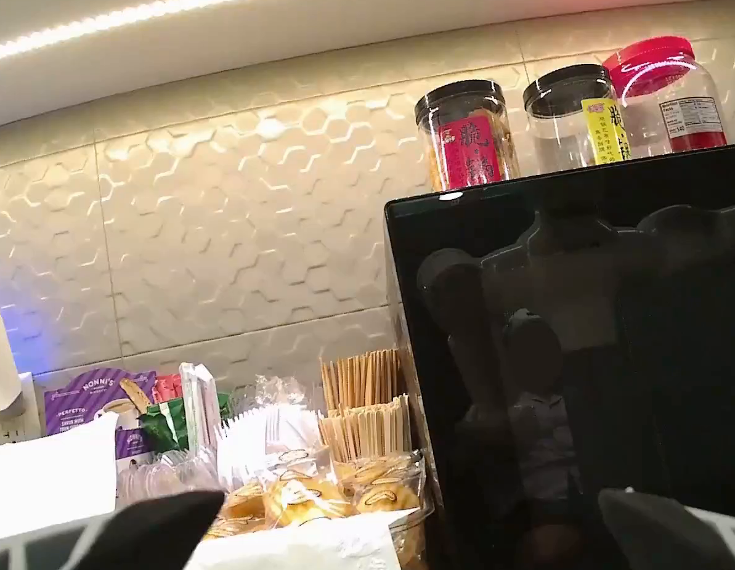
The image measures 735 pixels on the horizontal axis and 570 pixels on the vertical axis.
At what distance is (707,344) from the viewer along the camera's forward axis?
36.0cm

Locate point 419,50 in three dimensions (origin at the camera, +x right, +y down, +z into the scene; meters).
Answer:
(0.071, -0.325, 0.833)

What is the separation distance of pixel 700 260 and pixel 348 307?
475 millimetres

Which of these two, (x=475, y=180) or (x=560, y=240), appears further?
(x=475, y=180)

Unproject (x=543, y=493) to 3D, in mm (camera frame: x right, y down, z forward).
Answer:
(107, 126, 348)

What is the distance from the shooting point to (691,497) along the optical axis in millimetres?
344

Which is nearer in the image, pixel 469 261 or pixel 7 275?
pixel 469 261

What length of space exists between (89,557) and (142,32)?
72.5cm

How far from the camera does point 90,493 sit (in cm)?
54.2

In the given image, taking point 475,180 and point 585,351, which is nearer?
point 585,351

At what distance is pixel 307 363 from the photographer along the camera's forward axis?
0.767 meters

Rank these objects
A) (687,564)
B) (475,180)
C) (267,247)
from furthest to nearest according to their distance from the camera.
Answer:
(267,247) > (475,180) > (687,564)

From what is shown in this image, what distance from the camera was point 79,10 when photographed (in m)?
0.615

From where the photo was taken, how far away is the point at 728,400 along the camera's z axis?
0.354 metres

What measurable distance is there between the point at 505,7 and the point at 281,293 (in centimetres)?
47.9

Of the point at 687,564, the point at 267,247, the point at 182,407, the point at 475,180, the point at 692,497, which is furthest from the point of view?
the point at 267,247

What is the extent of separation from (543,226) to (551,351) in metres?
0.080

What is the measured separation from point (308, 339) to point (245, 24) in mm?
387

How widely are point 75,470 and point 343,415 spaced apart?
266 mm

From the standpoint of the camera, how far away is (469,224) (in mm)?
377

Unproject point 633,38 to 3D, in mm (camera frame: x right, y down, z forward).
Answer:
(376, -357, 827)

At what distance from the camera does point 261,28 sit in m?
0.735

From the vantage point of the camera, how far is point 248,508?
45.3cm
